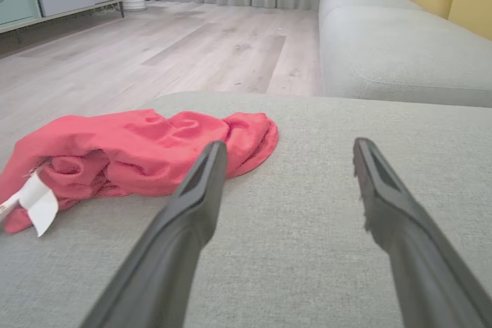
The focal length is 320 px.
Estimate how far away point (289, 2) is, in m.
3.835
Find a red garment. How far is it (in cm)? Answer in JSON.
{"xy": [123, 154], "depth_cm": 26.2}
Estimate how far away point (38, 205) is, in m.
0.270
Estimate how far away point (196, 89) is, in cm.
148.4
